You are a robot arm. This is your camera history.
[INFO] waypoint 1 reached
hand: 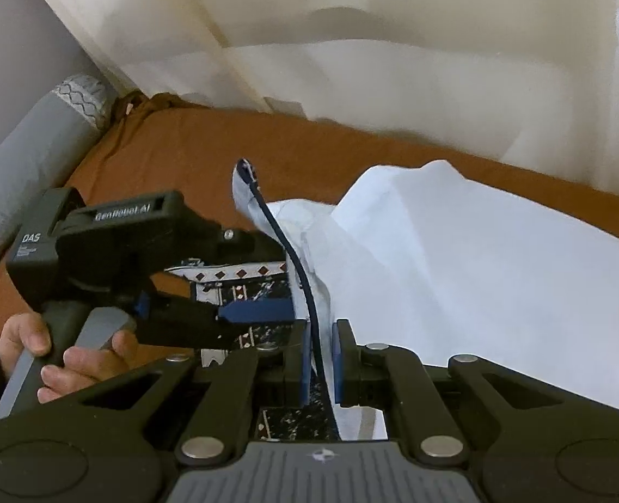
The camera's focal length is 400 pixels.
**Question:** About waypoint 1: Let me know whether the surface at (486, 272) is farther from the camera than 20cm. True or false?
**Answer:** True.

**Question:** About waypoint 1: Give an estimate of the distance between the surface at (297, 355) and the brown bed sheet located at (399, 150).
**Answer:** ~34cm.

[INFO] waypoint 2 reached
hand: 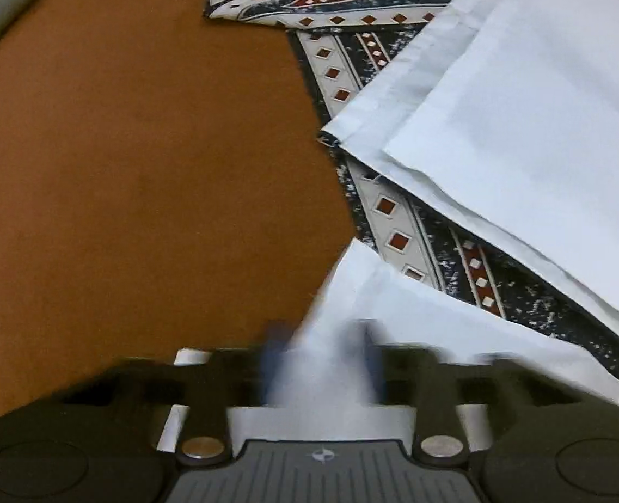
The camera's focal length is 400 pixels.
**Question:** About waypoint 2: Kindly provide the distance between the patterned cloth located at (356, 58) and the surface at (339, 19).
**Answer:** ~5cm.

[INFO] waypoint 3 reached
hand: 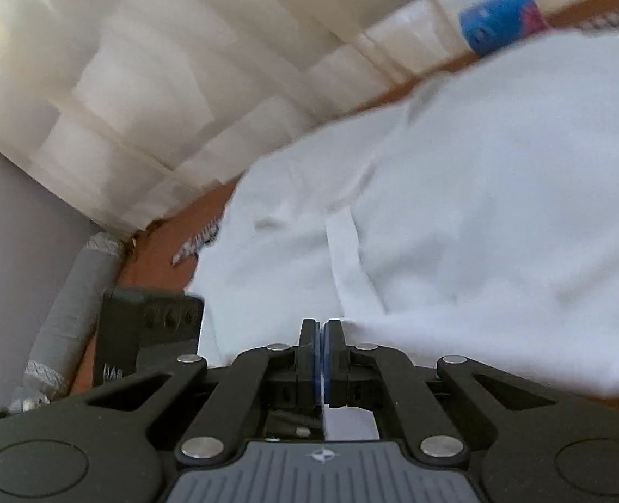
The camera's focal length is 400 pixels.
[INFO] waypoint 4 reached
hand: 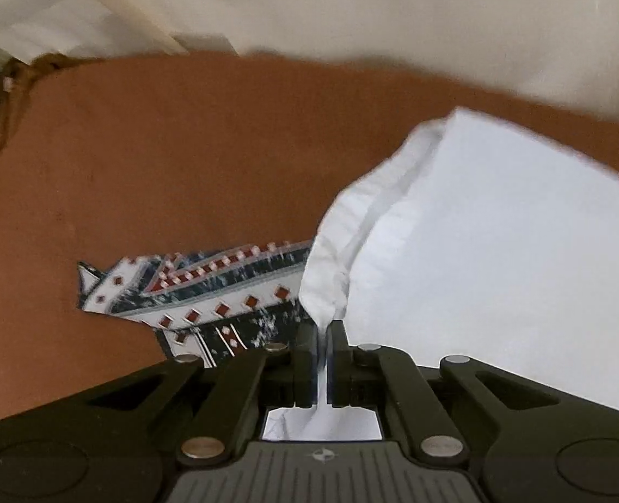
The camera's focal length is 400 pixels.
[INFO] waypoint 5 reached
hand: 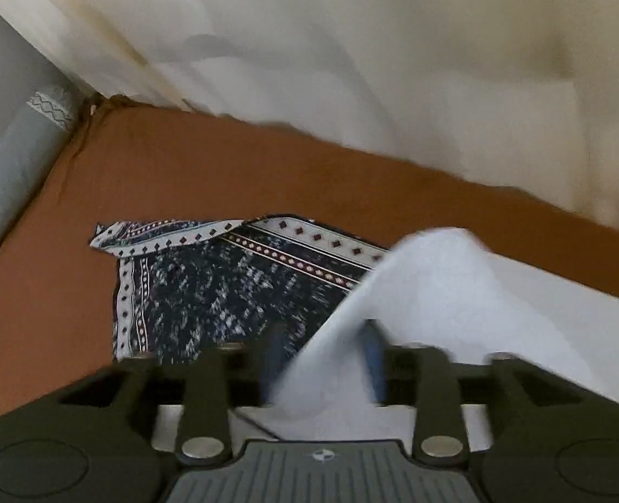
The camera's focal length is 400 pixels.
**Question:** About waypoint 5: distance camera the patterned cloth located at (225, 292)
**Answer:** ~36cm.

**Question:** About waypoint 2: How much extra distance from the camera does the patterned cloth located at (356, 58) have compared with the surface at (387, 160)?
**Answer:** ~4cm.

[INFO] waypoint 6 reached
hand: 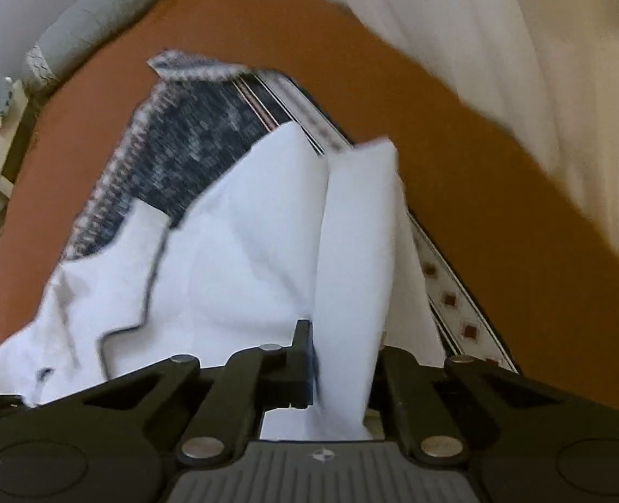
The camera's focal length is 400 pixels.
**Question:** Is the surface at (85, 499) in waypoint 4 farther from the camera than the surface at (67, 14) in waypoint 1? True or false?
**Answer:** False.

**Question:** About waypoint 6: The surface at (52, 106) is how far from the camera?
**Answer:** ~84cm.

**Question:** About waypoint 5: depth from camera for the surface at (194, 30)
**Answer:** ~36cm.

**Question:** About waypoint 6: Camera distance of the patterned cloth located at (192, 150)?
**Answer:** ~39cm.

